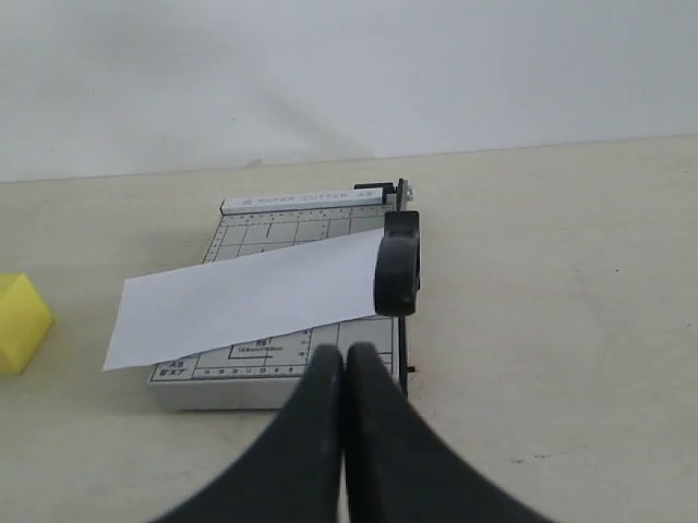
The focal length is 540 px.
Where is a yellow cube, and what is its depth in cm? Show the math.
Pixel: (25, 315)
Edges: (27, 278), (27, 364)
Size in the image = 364 - 278 = 86 px
Physical size ≈ 7.3 cm
Distance from the camera = focal length * physical size / size in the image = 540 * 7.3 / 86 = 45.8 cm
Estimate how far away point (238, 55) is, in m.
0.584
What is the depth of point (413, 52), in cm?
56.4
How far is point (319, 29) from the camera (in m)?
0.558
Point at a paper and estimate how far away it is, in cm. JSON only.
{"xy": [180, 313], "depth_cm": 42.9}
